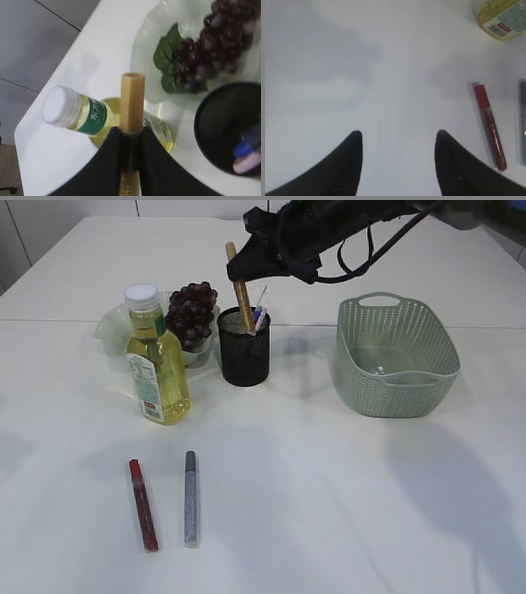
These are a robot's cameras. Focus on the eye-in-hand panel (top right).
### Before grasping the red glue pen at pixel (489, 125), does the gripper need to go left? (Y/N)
N

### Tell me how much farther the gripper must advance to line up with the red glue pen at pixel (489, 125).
0.148 m

